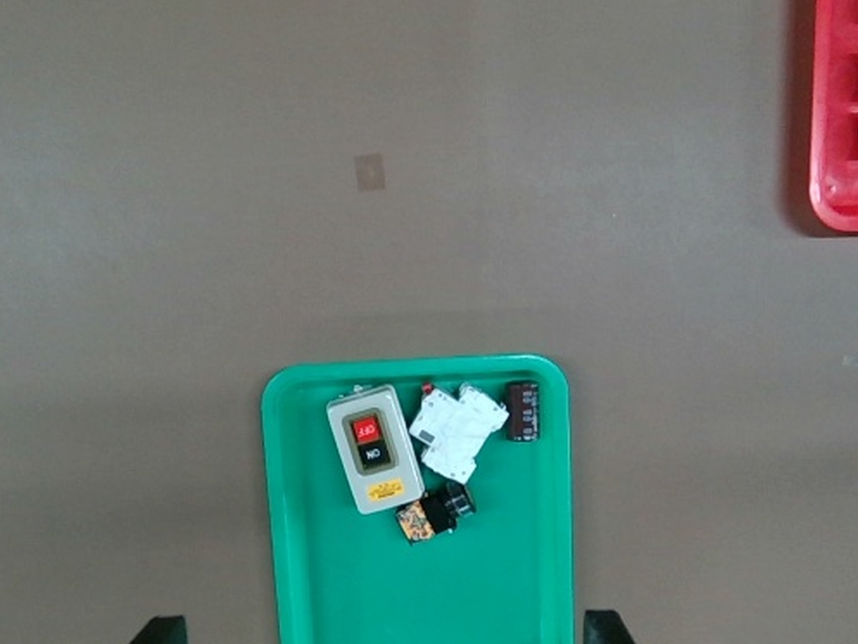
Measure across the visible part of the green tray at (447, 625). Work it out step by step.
True size ≈ 26.3 cm
Edges: (272, 546), (571, 531)
Apparent size = sqrt((571 - 272)^2 + (546 - 531)^2) = 299 px
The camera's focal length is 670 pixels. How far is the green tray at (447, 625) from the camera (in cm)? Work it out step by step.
Distance from the camera = focal length * true size / apparent size = 670 * 26.3 / 299 = 58.9 cm
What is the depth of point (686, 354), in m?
0.60
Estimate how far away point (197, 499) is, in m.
0.60
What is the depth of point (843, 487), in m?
0.63
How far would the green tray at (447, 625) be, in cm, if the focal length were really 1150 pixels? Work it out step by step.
Distance from the camera = focal length * true size / apparent size = 1150 * 26.3 / 299 = 101.2 cm
